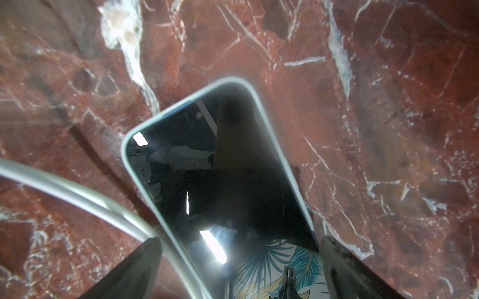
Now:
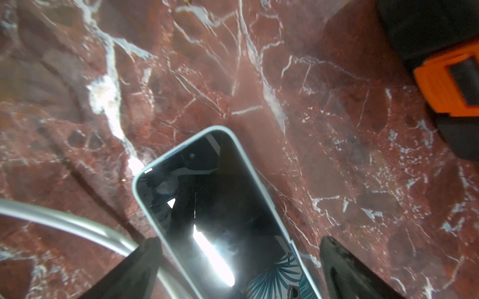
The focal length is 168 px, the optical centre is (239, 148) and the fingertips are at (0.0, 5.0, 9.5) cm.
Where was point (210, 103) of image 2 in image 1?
[258, 48]
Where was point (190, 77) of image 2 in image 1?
[236, 8]
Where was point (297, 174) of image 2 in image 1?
[354, 150]
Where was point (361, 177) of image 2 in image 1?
[431, 161]
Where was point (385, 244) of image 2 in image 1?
[442, 241]
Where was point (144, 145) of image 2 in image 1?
[169, 97]
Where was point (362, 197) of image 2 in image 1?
[427, 185]
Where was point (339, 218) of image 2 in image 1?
[395, 207]
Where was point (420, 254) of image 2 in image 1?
[477, 255]
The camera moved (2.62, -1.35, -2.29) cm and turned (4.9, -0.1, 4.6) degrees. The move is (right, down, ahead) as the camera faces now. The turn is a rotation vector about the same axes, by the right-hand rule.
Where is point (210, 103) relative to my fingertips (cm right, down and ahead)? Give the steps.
Match in image 1: (258, 48)
Lens distortion: small
Without the rotation = (258, 48) rotated by (-4.9, 0.1, -4.6) degrees = (250, 65)
Disparity in x = 250 − 210 = 40 px
Pixels from centre = 250 − 239 = 11 px
Depth = (focal length × move right − pixels from centre × move ahead) / disparity = (168 × 2.62 − 11 × (-2.29)) / 40 = (440.16 − (-25.19)) / 40 = 465.35 / 40 = 11.6 cm
Right of the camera ≈ -2.0 cm
Down from the camera ≈ -2.9 cm
From the fingertips = (right, down, depth) − fingertips = (-2.0, -2.9, 11.6) − (0.0, 5.0, 9.5) = (-2.0, -7.9, 2.1) cm
Between the fingers? no
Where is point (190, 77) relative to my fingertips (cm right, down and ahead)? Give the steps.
Match in image 1: (236, 8)
Lens distortion: small
Without the rotation = (236, 8) rotated by (-4.9, 0.1, -4.6) degrees = (227, 31)
Disparity in y = 31 − 77 = -46 px
Pixels from centre = 31 − 148 = -117 px
Depth = (focal length × move down − pixels from centre × move ahead) / disparity = (168 × (-1.35) − (-117) × (-2.29)) / (-46) = (-226.8 − 267.93) / (-46) = -494.73 / (-46) = 10.8 cm
Right of the camera ≈ -3.1 cm
Down from the camera ≈ -4.3 cm
From the fingertips = (right, down, depth) − fingertips = (-3.1, -4.3, 10.8) − (0.0, 5.0, 9.5) = (-3.1, -9.3, 1.3) cm
Between the fingers? no
